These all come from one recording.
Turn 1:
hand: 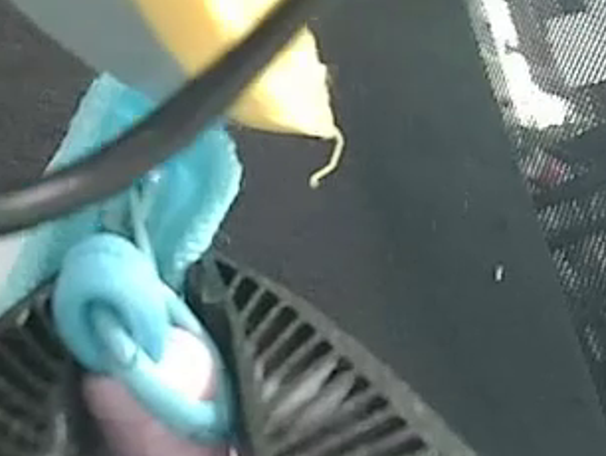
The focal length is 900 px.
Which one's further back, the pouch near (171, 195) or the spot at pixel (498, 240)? My answer is the spot at pixel (498, 240).
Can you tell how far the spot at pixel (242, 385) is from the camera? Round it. It's 11 cm away.
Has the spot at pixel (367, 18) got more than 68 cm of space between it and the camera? no
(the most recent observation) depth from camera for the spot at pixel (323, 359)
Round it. Depth: 11 cm.
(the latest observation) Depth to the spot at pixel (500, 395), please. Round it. Approximately 45 cm.
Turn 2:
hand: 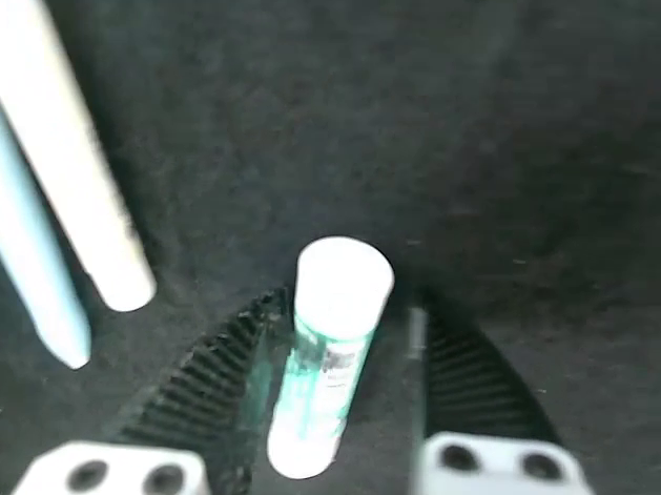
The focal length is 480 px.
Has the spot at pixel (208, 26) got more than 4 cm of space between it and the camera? yes
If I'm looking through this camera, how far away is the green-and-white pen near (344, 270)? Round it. That's 11 cm.
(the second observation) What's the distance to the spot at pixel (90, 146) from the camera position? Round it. Depth: 10 cm.
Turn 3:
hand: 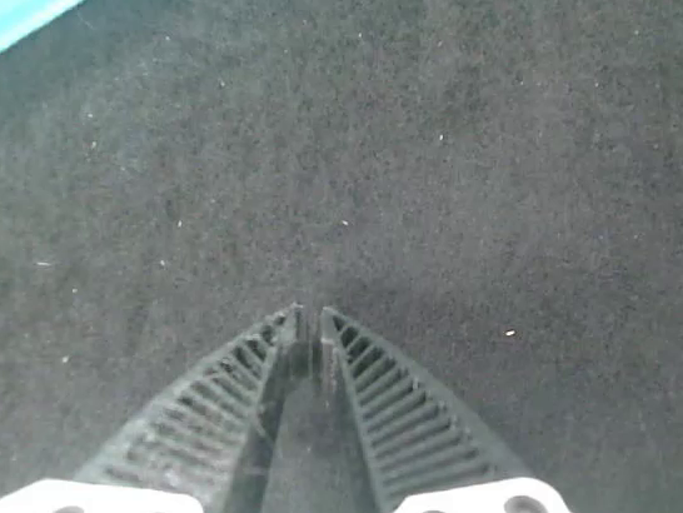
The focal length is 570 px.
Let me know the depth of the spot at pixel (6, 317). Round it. 16 cm or so.
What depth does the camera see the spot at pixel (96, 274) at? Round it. Roughly 16 cm.
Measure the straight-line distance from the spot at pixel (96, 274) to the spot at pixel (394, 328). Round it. It's about 8 cm.
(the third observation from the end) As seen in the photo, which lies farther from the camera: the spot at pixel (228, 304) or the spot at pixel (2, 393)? That's the spot at pixel (228, 304).
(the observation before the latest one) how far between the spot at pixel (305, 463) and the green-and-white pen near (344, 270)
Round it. Looks like 7 cm.
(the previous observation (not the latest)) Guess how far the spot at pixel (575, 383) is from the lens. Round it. 13 cm.
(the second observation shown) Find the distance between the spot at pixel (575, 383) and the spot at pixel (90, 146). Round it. approx 13 cm
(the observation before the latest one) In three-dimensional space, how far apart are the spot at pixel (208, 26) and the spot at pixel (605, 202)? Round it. Around 8 cm, point to point.
